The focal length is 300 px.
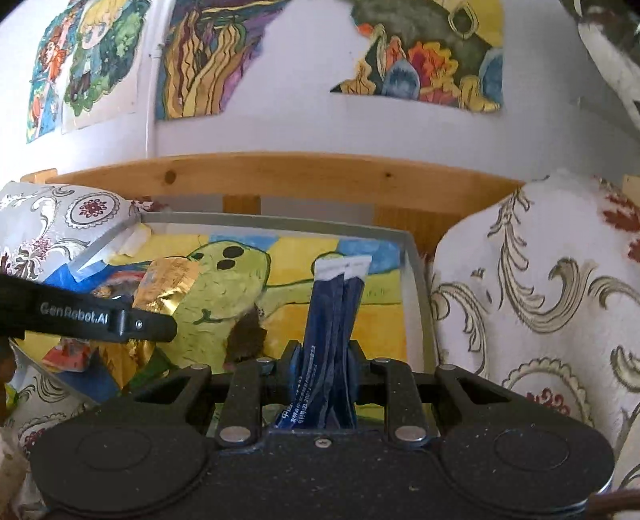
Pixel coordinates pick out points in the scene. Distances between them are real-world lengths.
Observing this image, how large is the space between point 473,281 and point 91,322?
22.1 centimetres

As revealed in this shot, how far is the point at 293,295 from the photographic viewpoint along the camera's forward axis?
265mm

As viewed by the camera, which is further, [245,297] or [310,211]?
[310,211]

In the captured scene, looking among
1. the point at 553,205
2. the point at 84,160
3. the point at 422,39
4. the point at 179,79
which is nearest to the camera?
the point at 553,205

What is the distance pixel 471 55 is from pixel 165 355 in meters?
0.49

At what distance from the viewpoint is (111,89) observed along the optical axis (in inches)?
14.53

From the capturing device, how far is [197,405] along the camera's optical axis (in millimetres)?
70

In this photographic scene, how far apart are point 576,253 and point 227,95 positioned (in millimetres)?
454

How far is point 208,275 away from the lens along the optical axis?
28.6 centimetres

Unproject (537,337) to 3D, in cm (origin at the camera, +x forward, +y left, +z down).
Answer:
(15.2, -13.6, 4.0)

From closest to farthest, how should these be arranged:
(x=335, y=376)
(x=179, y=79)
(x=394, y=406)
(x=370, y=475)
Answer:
(x=370, y=475), (x=394, y=406), (x=335, y=376), (x=179, y=79)

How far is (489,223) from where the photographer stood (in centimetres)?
21.4

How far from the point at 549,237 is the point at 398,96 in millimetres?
272

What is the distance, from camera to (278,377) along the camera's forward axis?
0.10 metres

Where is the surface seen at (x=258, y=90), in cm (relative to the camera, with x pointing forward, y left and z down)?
(35.8, 9.2, -26.2)

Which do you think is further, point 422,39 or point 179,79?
point 179,79

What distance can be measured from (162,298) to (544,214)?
29.4 cm

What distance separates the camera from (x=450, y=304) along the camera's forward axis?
7.00 inches

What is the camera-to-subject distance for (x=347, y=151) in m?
0.38

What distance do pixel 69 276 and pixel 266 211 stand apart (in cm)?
25.0

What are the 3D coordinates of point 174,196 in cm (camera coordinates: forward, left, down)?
(36.3, 20.3, -10.8)

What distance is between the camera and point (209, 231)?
1.116 feet

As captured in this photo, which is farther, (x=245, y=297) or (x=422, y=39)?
(x=422, y=39)
